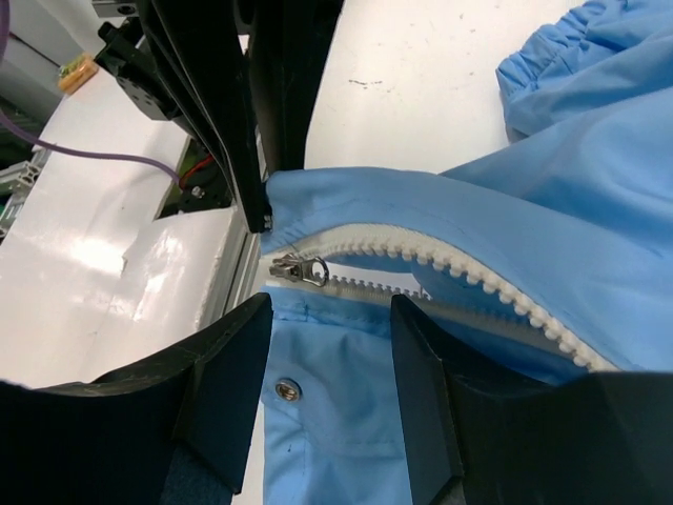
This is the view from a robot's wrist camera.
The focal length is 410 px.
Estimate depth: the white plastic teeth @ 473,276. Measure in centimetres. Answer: 10.0 centimetres
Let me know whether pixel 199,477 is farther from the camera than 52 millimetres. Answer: yes
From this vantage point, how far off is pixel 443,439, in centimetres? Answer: 6.8 centimetres
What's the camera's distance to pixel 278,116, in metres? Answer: 0.138 metres
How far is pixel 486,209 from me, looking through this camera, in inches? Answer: 4.3 inches
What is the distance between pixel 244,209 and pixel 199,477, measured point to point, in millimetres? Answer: 101 millimetres
